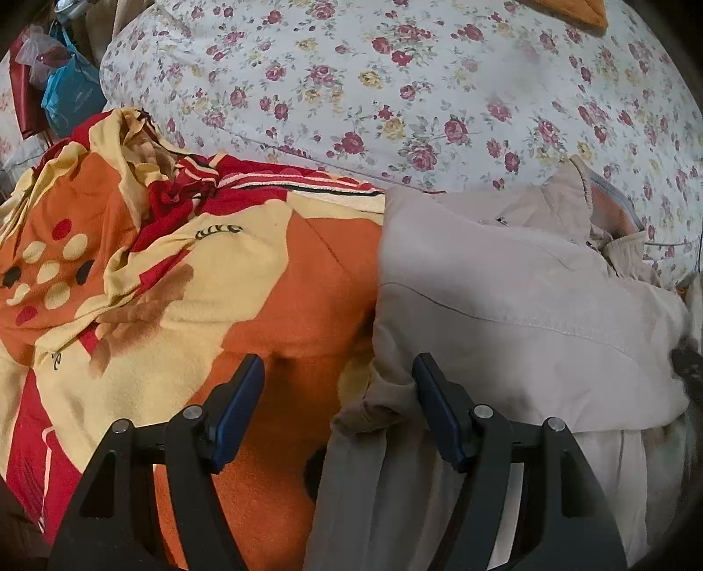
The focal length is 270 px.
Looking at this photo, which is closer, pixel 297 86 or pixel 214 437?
pixel 214 437

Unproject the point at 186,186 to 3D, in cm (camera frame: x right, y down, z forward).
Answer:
(-18.3, -12.1, 27.1)

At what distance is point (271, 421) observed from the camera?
0.397ft

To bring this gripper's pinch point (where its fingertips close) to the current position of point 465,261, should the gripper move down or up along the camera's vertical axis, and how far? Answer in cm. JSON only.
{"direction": "up", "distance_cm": 5.0}

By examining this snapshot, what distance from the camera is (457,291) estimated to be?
0.139m

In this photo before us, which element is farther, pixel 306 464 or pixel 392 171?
pixel 392 171

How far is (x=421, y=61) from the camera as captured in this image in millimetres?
207

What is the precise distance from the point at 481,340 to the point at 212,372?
151 mm

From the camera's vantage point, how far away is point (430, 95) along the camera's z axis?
21.7cm

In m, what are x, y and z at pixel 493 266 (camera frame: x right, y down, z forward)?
(0.092, -0.013, 0.143)

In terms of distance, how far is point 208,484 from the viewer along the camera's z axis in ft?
0.155

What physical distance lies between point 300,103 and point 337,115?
4.8cm

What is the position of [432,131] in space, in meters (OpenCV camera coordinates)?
(0.095, -0.160, 0.232)

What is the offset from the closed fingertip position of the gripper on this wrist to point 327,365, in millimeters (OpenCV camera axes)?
(-6, 7, 11)

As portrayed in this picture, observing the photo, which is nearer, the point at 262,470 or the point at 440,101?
the point at 262,470

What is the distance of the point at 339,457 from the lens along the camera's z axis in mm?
99

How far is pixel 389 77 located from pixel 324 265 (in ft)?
0.722

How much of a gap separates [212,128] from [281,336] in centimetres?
30.9

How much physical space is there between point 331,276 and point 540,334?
13.8cm

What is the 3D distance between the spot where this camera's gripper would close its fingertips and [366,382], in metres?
0.021

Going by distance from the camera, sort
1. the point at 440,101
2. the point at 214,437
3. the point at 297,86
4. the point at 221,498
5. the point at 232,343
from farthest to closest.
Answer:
the point at 297,86
the point at 440,101
the point at 232,343
the point at 221,498
the point at 214,437

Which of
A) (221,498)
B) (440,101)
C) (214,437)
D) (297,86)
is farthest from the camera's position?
(297,86)

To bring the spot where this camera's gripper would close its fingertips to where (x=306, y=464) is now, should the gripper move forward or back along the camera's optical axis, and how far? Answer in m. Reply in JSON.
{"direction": "back", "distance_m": 0.024}

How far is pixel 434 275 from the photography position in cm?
14.4

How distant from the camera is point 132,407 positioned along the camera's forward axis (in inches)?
4.51

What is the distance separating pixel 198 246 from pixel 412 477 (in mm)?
221

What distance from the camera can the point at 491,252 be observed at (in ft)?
0.484
